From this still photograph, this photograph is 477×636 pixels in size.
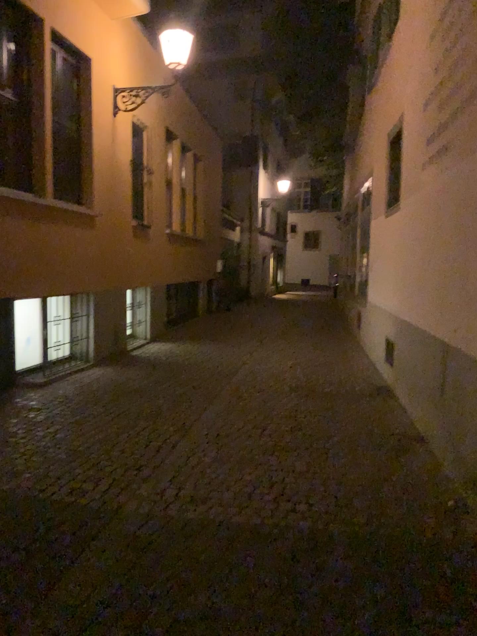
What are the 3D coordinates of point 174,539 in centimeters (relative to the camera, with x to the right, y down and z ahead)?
(-36, 127, 295)

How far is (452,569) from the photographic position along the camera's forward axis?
8.53ft

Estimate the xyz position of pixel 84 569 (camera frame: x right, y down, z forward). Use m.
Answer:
(-0.77, 1.29, 2.64)

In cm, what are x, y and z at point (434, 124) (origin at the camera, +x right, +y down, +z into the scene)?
(156, -148, 418)

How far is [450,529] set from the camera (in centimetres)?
295

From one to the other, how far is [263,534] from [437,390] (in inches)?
72.9

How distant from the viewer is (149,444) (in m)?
4.36

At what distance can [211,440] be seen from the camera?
4500 millimetres

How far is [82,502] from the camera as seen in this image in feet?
11.0

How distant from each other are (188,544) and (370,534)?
1017 millimetres

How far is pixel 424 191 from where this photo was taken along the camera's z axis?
4.43 meters

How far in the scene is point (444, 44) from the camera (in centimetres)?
398

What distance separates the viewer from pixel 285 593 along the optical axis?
8.00 ft

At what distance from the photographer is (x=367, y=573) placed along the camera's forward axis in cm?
259

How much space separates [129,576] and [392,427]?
2.95 m

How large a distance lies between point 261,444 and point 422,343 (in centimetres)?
160

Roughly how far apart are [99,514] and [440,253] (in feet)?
9.94
